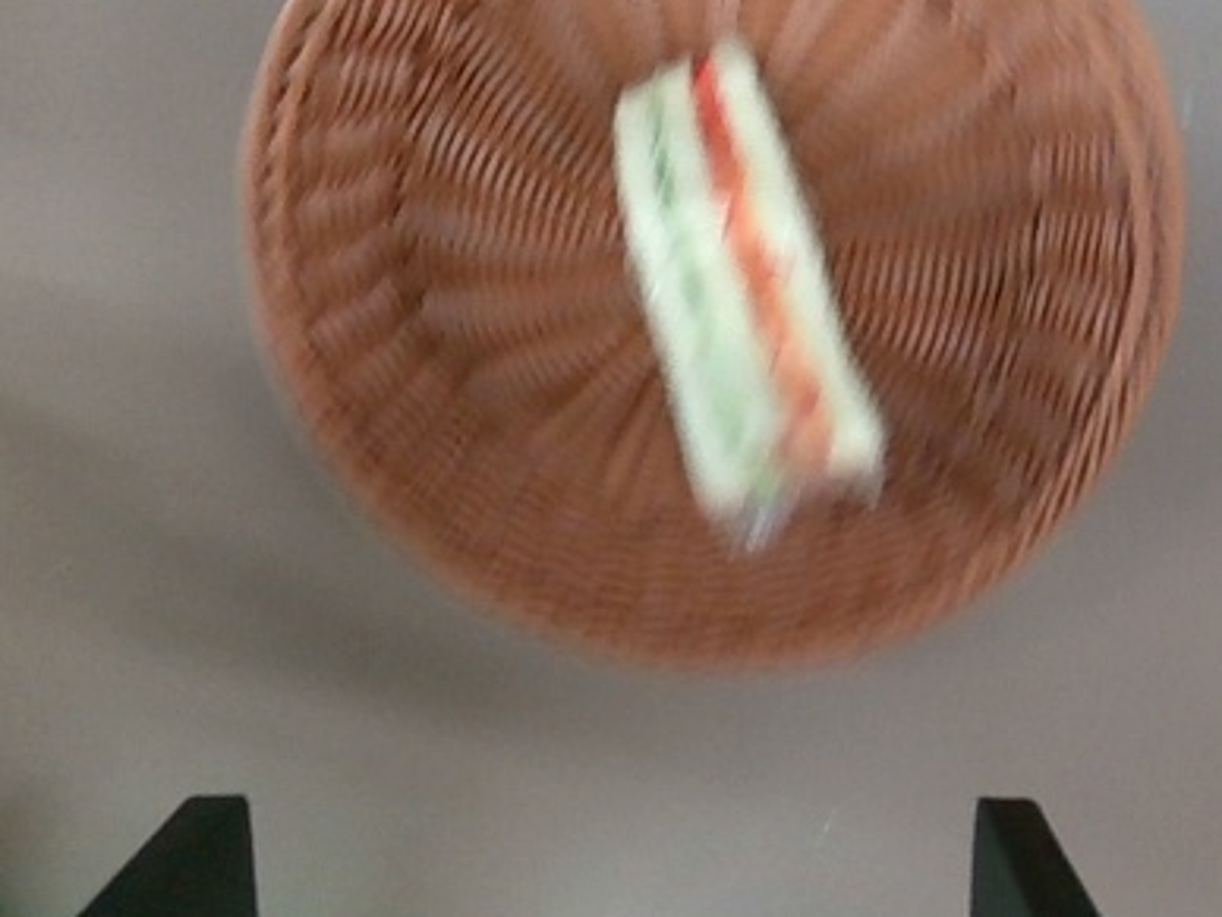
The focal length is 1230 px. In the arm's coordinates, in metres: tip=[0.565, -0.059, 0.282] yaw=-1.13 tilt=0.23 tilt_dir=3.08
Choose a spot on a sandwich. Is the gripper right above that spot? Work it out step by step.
Sandwich: pixel (748, 297)
Where the gripper would land: (736, 383)
Offset right in the picture ≈ 0.001 m
Offset up in the picture ≈ 0.018 m
Picture right, in the arm's axes = (cos(yaw), sin(yaw)) = (cos(-1.13), sin(-1.13)) = (0.427, -0.904)
Picture up, in the arm's axes = (-sin(yaw), cos(yaw)) = (0.904, 0.427)
Move = offset right · picture right + offset up · picture up = 0.001 · (0.427, -0.904) + 0.018 · (0.904, 0.427) = (0.017, 0.007) m
Target = tip + move = (0.565, -0.059) + (0.017, 0.007) = (0.582, -0.052) m
Length of the move = √(0.017² + 0.007²) = 0.018 m
Lined up (within 0.02 m)? 0.018 < 0.02, so yes
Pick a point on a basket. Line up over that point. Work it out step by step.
Basket: pixel (423, 285)
Where the gripper would land: (736, 383)
Offset right in the picture ≈ -0.123 m
Offset up in the picture ≈ -0.003 m
Picture right, in the arm's axes = (cos(yaw), sin(yaw)) = (cos(-1.13), sin(-1.13)) = (0.427, -0.904)
Picture up, in the arm's axes = (-sin(yaw), cos(yaw)) = (0.904, 0.427)
Move = offset right · picture right + offset up · picture up = -0.123 · (0.427, -0.904) + (-0.003) · (0.904, 0.427) = (-0.055, 0.110) m
Target = tip + move = (0.565, -0.059) + (-0.055, 0.110) = (0.510, 0.051) m
Length of the move = √((-0.055)² + 0.110²) = 0.123 m
Lined up already (within 0.02 m)? 0.123 ≥ 0.02, so no
